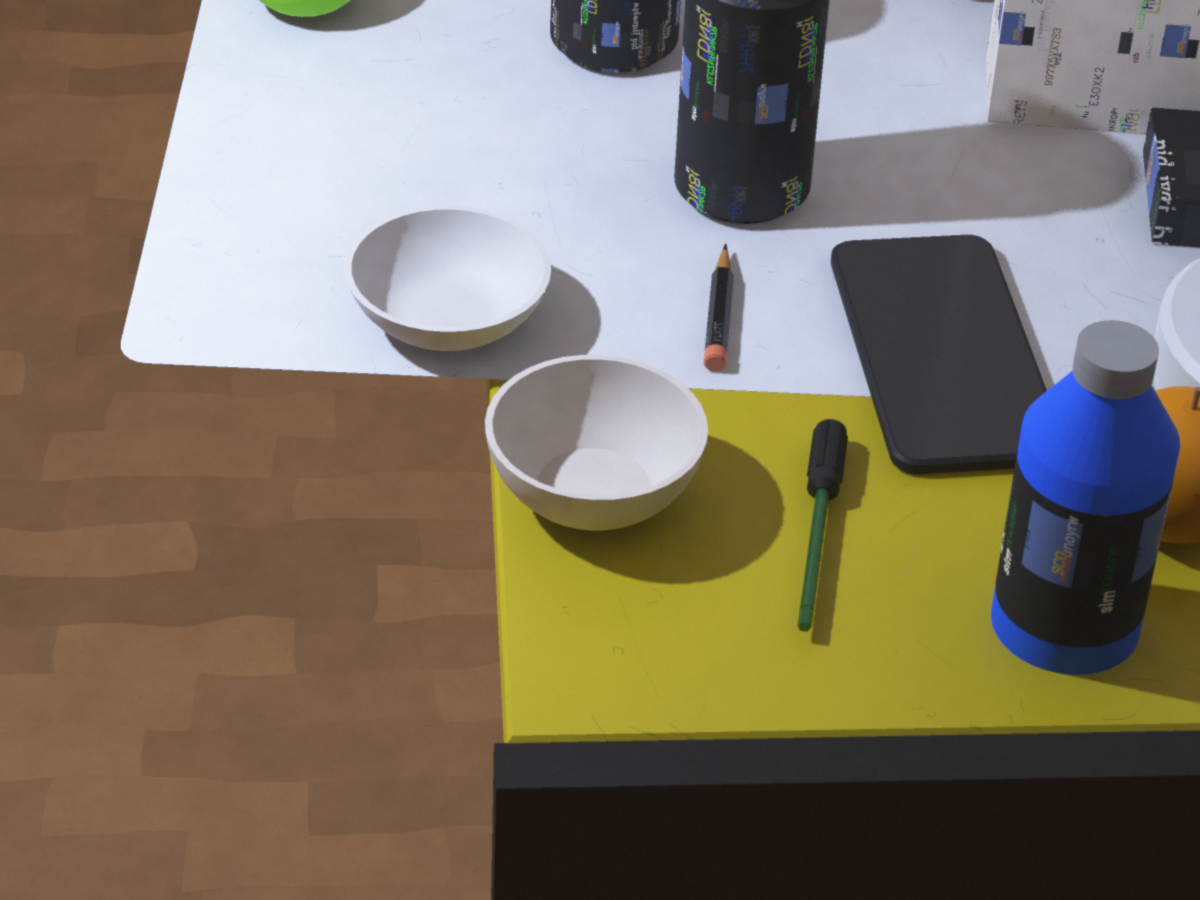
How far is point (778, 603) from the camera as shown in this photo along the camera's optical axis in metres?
1.20

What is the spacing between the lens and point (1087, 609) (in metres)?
1.16

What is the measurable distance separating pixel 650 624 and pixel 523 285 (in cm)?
20.6

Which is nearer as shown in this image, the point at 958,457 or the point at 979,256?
the point at 958,457

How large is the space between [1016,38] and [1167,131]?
0.275 feet

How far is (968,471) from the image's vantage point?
4.158 ft

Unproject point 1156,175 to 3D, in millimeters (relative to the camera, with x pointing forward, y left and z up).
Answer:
(1394, -257, 127)

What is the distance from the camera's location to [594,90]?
1471mm

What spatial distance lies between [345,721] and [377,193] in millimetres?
1021

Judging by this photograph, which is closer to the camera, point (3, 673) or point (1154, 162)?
point (1154, 162)

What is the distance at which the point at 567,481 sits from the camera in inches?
49.15

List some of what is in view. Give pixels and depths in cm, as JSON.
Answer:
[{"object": "bowl", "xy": [595, 439], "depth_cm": 126.5}, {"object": "bottle", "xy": [1087, 508], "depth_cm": 112.3}]

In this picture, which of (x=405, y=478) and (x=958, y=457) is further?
(x=405, y=478)

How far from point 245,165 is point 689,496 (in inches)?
11.90

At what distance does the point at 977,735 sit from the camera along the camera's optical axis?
1.00 m

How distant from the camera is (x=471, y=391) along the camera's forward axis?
267.1cm

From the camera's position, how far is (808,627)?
1.18 metres

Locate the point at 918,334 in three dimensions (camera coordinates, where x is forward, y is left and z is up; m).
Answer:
(1.323, -0.140, 0.051)
